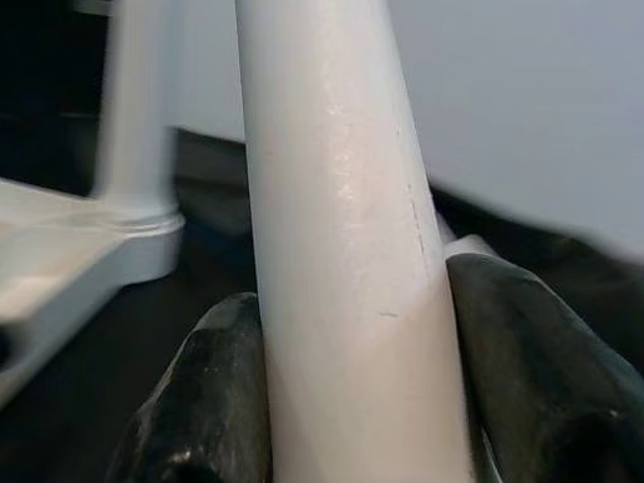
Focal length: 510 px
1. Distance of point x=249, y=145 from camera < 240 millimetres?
yes
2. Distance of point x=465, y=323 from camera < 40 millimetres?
no
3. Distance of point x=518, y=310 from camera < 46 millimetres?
no
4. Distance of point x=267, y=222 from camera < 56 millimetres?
no
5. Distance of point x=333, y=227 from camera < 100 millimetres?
yes
